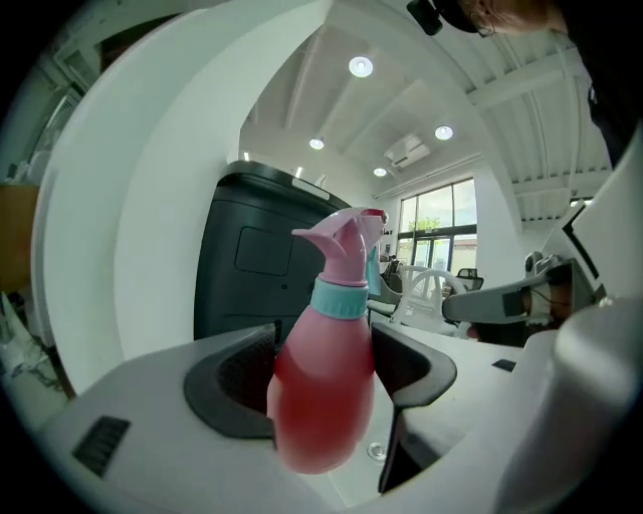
* **more remote of the point at (238, 255) and the point at (428, 176):** The point at (428, 176).
* **sensor-to-point at (290, 299) distance:** 479 mm.
* **the point at (215, 132) depth estimate:** 209 mm.
* **farther-by the point at (312, 213) vs the point at (213, 217):** 132 mm.
* **depth of the point at (247, 147):** 4555 mm.
* **the point at (312, 213) / the point at (247, 147) distance:** 6178 mm.
